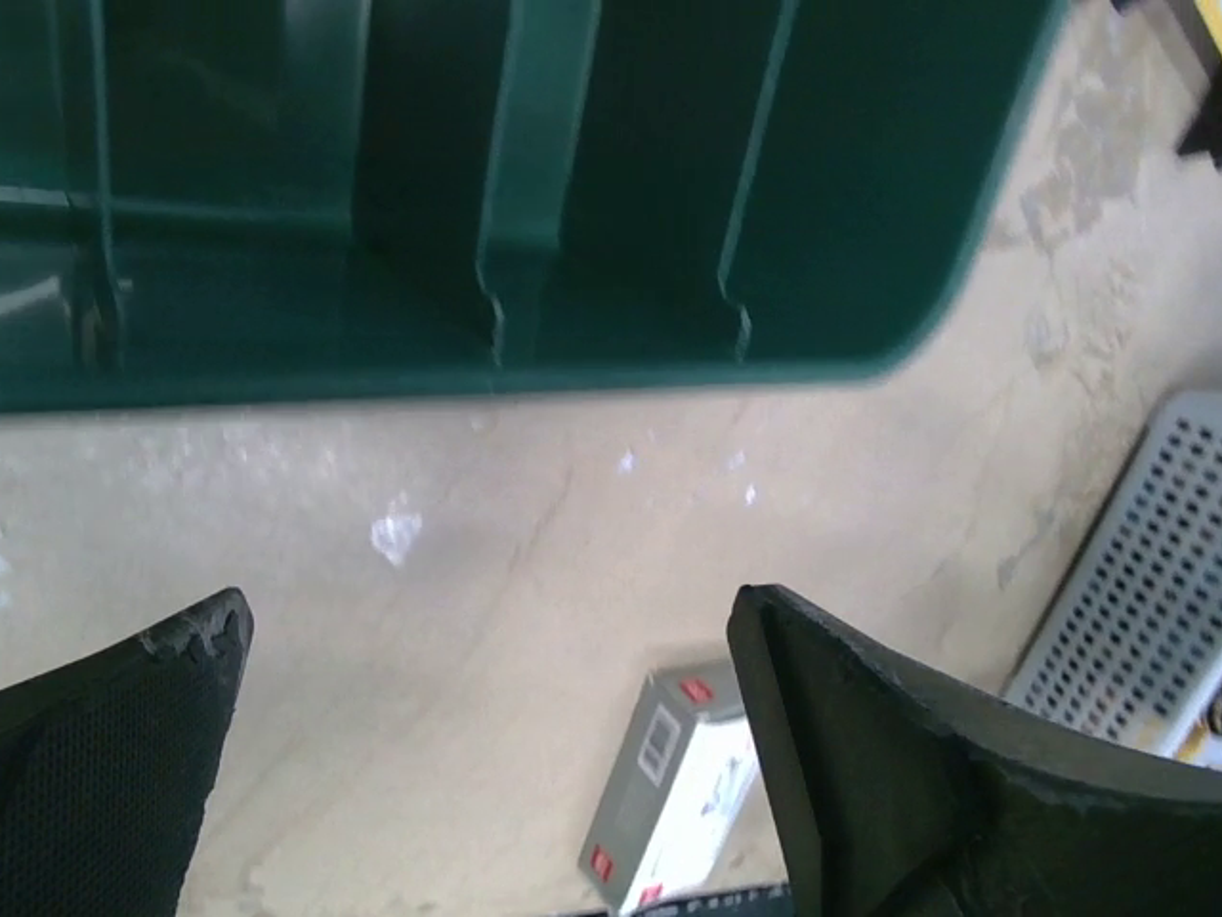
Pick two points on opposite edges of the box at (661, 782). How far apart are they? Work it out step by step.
Physical span ~ 6.0 cm
Edge pixels: (615, 765), (738, 812)
Span in the image = sqrt((738 - 615)**2 + (812 - 765)**2) = 132 px
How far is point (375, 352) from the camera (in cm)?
13.2
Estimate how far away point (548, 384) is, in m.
0.140
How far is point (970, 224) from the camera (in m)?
0.182
